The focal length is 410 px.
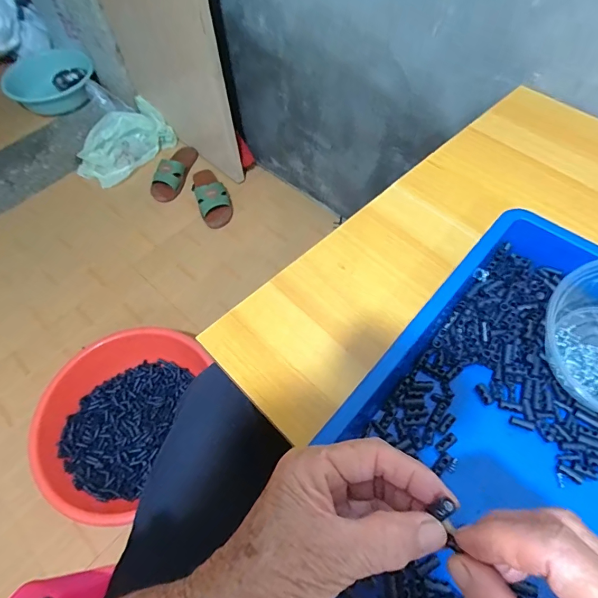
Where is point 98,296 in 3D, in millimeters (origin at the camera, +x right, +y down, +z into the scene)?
(-490, -7, 1005)

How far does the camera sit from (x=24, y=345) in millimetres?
920

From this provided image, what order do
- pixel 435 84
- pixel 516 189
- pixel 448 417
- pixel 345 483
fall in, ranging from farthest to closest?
1. pixel 435 84
2. pixel 516 189
3. pixel 448 417
4. pixel 345 483

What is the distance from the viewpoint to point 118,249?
1058 mm

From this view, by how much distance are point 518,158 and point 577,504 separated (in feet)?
1.347

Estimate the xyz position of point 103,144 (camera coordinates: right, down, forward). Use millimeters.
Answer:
(-608, -480, 1276)

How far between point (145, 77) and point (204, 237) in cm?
57.4

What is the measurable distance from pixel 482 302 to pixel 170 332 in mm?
680

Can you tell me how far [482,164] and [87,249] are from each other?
911 mm

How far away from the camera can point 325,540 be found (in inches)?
7.46

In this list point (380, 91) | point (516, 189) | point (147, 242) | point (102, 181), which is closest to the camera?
point (516, 189)

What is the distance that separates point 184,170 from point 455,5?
82.9cm

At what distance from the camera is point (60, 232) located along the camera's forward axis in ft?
3.340

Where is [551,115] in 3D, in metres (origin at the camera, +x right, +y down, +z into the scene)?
(0.355, -0.258, 0.578)

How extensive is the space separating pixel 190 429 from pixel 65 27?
1599mm

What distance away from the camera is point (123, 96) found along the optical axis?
4.361 ft

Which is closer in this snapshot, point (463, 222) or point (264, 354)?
point (264, 354)

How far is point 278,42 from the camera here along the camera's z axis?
0.887 m

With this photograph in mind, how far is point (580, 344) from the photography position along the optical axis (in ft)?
1.176

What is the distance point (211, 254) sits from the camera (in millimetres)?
1120

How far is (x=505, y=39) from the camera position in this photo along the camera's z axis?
58.0 cm

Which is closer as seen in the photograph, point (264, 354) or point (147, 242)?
point (264, 354)
